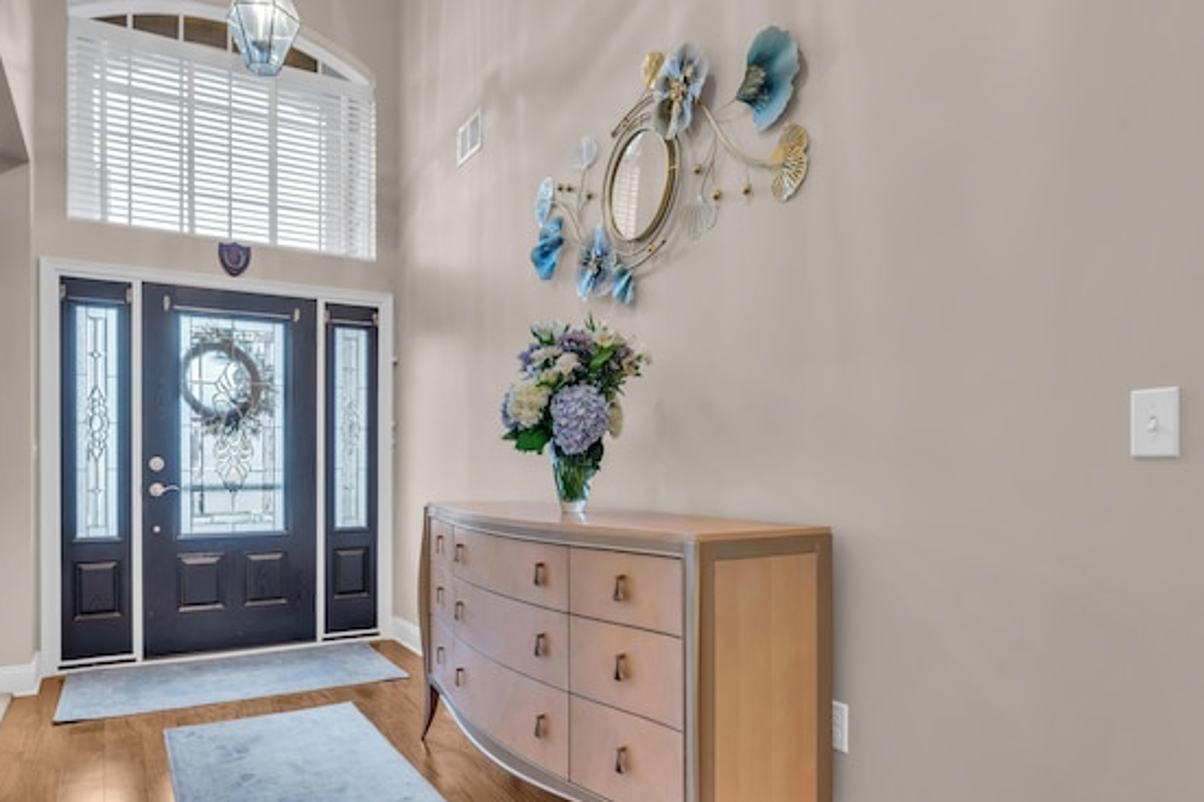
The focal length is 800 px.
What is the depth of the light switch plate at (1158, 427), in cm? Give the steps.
Opposite edges: (1155, 388), (1155, 458)
True size ≈ 12.5 cm
Size in the image = 458 - 388 = 70 px
Distance from the camera = focal length * true size / size in the image = 800 * 12.5 / 70 = 142.9 cm
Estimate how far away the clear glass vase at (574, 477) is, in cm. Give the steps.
Opposite edges: (574, 454), (574, 515)
True size ≈ 19.2 cm
Size in the image = 515 - 454 = 61 px
Distance from the camera = focal length * true size / size in the image = 800 * 19.2 / 61 = 251.8 cm
